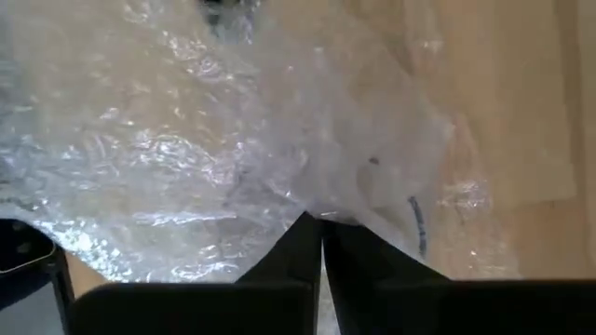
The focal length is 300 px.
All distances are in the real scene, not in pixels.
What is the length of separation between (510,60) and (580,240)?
0.14 meters

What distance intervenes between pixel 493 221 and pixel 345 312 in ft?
0.63

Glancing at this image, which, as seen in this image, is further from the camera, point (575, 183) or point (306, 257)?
point (575, 183)

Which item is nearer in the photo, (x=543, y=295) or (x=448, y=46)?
(x=543, y=295)

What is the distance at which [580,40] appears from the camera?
200 mm

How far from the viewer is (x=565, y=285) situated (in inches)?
1.41

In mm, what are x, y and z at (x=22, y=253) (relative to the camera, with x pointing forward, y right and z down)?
(229, -211, 66)

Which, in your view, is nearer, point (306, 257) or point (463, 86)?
point (306, 257)

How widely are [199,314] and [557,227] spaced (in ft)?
0.88

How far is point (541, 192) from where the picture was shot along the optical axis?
0.697ft

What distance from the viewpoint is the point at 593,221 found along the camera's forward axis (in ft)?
0.69

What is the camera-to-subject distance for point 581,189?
0.21 m

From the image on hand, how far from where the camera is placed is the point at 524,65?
8.10 inches

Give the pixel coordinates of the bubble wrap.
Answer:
[187,140]

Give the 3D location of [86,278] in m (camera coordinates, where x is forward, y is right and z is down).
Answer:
(0.255, -0.180, 0.095)

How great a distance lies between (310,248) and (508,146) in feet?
0.68

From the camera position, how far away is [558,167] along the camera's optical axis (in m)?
0.21

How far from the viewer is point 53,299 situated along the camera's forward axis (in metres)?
0.26
